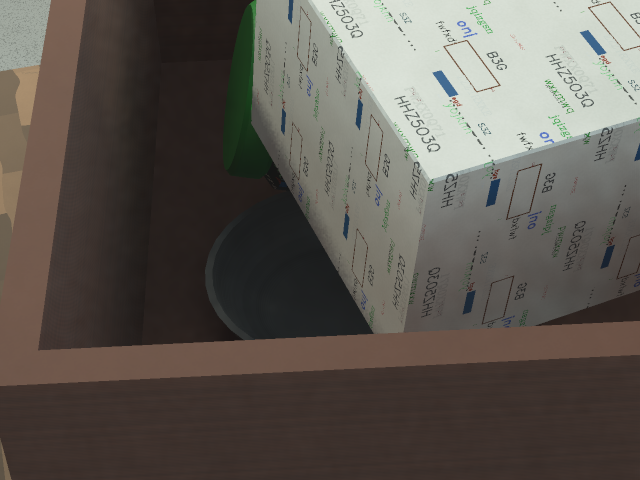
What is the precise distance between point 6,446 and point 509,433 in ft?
0.44

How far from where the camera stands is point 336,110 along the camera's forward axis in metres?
0.49

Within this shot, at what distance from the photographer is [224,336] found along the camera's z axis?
2.097 ft

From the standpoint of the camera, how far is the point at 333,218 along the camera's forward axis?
1.697 feet

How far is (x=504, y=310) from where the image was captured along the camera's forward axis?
0.50m

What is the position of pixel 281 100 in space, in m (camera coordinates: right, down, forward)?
(-0.013, -0.048, 0.533)

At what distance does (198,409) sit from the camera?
15.96 inches

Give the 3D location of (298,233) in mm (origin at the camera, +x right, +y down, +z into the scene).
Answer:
(-9, -3, 667)

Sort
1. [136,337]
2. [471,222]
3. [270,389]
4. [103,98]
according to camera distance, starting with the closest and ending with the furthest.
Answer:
1. [270,389]
2. [471,222]
3. [103,98]
4. [136,337]

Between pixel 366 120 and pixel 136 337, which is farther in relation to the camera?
pixel 136 337

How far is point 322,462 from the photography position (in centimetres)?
42.2

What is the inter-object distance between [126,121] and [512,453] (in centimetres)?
26.1

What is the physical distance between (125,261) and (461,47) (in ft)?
0.61

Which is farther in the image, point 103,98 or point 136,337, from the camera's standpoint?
point 136,337

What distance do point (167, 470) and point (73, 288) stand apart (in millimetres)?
75

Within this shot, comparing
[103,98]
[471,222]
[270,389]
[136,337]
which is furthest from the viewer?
[136,337]

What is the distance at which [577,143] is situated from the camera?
0.45 metres

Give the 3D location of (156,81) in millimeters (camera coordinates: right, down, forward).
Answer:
(-79, -76, 751)

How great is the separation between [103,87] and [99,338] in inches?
3.80

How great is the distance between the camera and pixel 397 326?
490 mm

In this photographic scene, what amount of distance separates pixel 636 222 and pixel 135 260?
0.723 ft

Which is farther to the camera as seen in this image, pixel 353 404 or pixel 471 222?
pixel 471 222

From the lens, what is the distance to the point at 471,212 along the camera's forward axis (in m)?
0.45
